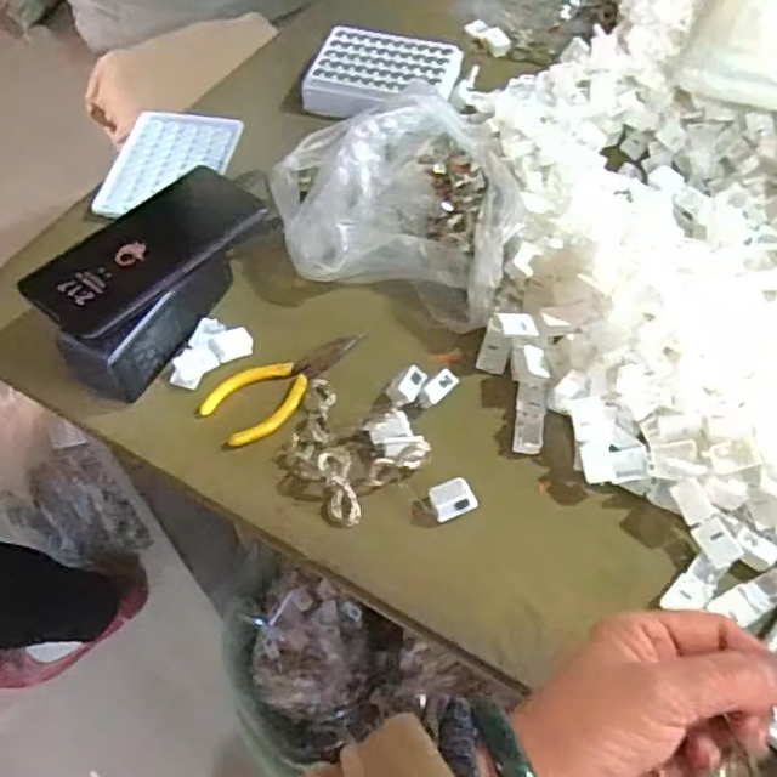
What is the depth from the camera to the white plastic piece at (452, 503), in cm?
46.9
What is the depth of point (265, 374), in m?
0.519
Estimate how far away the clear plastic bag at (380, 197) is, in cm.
55.3
